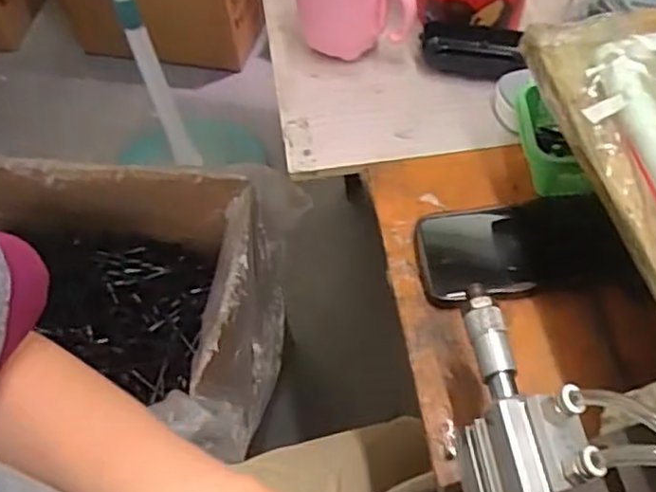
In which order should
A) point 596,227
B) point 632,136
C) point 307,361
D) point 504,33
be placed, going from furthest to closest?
point 307,361, point 504,33, point 596,227, point 632,136

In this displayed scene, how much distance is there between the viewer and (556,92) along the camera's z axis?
0.391 metres

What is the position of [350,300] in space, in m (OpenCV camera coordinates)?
(0.060, 0.131, 1.538)

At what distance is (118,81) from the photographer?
175.7 centimetres

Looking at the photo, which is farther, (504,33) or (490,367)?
(504,33)

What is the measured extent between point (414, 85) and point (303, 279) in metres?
0.996

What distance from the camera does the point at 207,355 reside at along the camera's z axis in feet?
2.464

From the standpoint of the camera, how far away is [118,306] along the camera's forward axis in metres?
1.006

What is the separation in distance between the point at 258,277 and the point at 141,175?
212 mm

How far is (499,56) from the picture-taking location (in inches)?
23.43

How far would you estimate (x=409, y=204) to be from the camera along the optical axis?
1.685ft

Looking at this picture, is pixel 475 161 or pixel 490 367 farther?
pixel 475 161

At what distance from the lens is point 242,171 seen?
35.58 inches

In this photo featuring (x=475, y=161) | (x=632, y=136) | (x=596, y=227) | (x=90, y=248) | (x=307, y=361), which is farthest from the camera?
(x=307, y=361)

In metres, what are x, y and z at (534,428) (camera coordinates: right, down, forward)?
(0.105, 0.093, 0.312)

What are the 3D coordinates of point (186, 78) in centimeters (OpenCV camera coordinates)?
(-34.7, -43.1, 176.9)

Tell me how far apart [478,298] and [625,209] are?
0.327ft

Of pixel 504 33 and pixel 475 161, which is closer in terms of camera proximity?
pixel 475 161

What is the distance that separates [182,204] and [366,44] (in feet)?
1.411

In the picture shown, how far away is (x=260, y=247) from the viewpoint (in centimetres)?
87.6

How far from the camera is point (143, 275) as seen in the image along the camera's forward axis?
1.024 metres

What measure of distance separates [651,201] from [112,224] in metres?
0.849

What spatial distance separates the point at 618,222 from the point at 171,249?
82.5 cm
